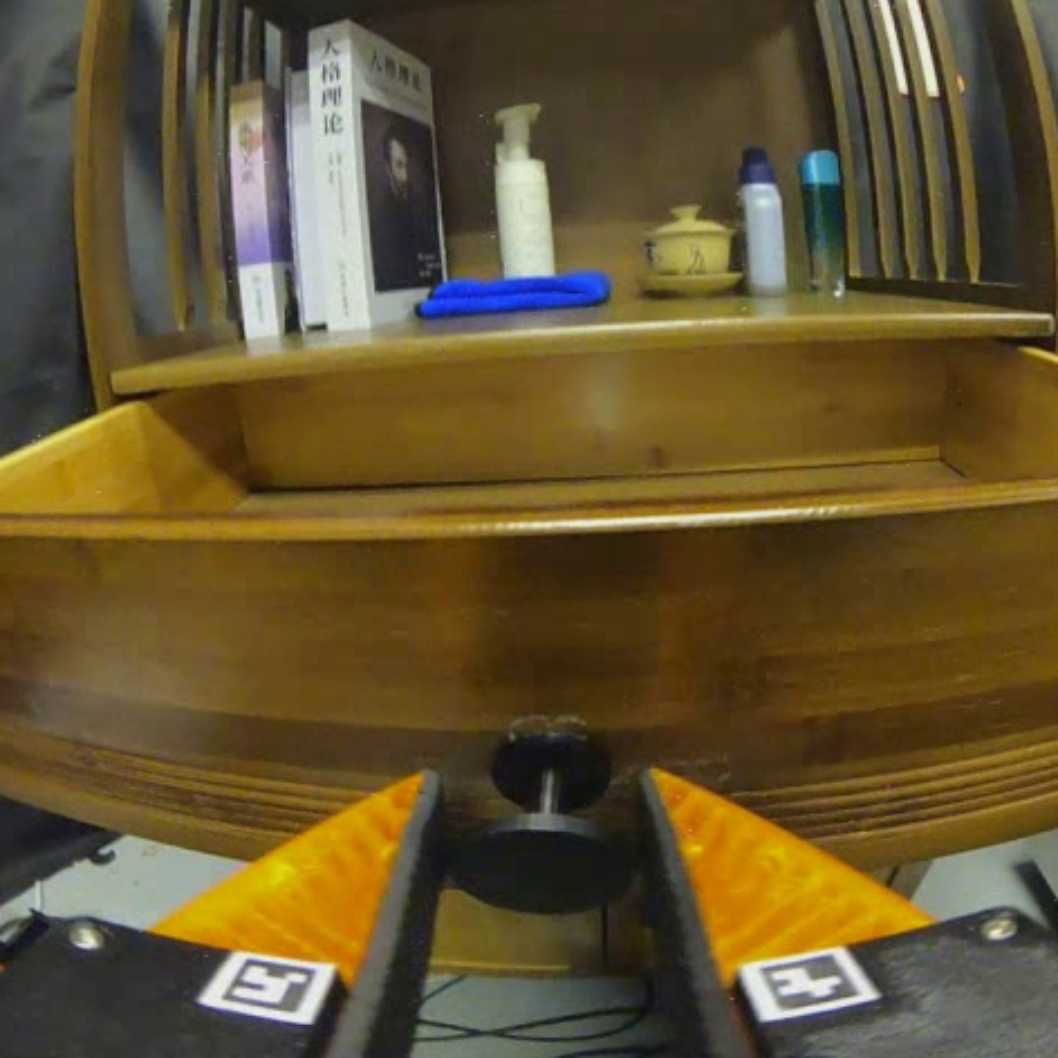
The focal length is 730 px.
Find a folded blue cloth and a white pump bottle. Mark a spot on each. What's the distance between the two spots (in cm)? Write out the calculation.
Folded blue cloth: pixel (516, 294), depth ≈ 54.4 cm
White pump bottle: pixel (523, 198), depth ≈ 55.3 cm
Offset in the image plane ≈ 9.8 cm
Depth offset = 55.3 - 54.4 = 0.9 cm
Distance = √(offset in the image plane² + depth offset²) = √(9.8² + 0.9²) = 9.8 cm
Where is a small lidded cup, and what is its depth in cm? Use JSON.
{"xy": [689, 247], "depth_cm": 54.0}
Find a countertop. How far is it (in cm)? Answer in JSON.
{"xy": [920, 317], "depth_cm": 33.5}
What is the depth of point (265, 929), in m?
0.078
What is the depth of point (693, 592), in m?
0.133
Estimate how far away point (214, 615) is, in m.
0.145
